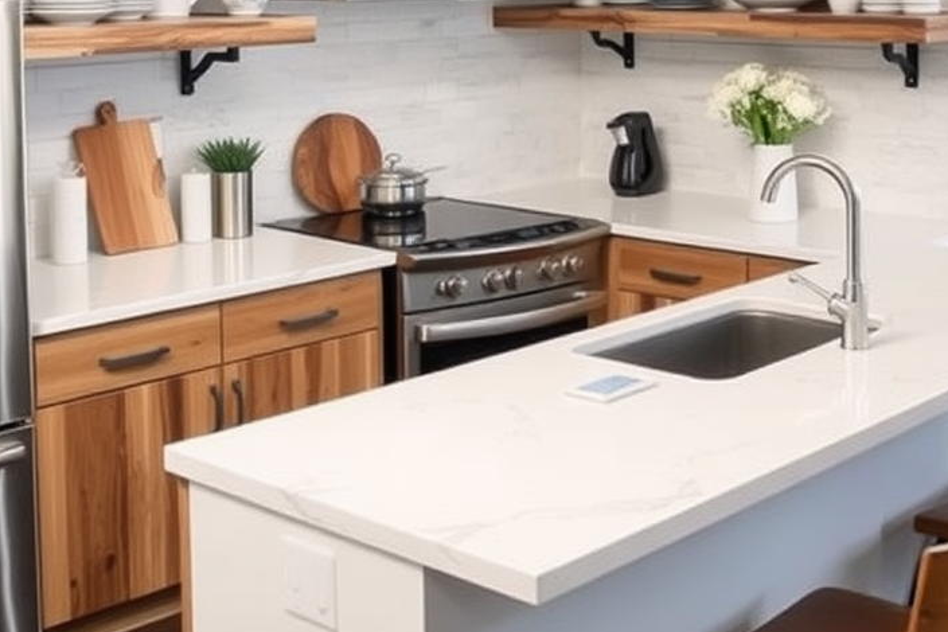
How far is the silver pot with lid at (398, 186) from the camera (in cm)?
448.0
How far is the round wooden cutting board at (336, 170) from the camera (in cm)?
477.7
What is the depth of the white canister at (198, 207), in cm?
431.6
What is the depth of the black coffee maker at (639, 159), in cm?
522.7
